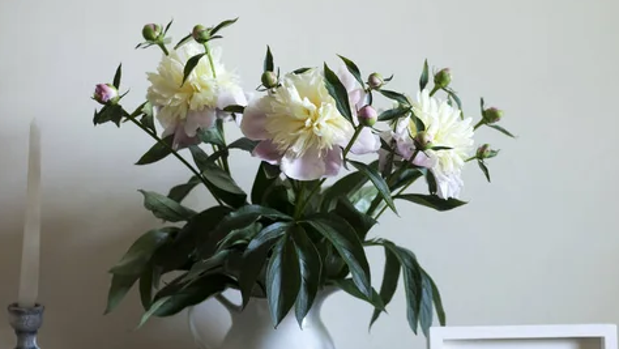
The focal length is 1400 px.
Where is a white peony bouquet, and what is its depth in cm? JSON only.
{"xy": [293, 181], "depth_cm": 173.8}
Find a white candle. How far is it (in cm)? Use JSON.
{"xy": [31, 224], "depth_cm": 177.0}
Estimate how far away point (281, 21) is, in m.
1.95
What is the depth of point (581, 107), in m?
2.01
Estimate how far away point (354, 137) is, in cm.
160.2
